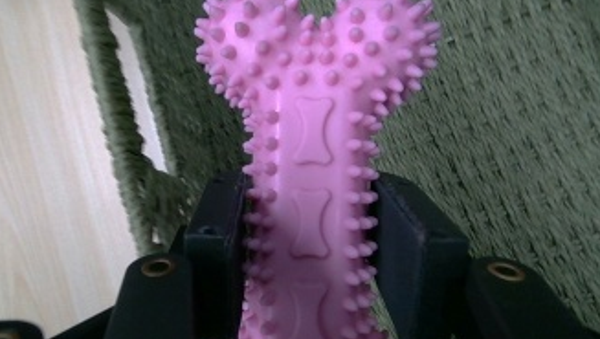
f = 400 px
Can you see whether the point at (490, 74) or the point at (237, 299) is farther from the camera?
=> The point at (490, 74).
Which of the point at (226, 10) or the point at (123, 103) is the shorter distance from the camera?
=> The point at (226, 10).
Give me the depth of the pink toy at pixel (311, 191).
=> 7.5 centimetres.
Could you estimate how far the point at (224, 33) is from the camera?
=> 7.9 centimetres.
Tell me the distance from the camera to the point at (50, 204).
=> 26.8 centimetres.
Tell me the distance from the viewpoint to the point at (424, 213).
=> 7.7 centimetres.
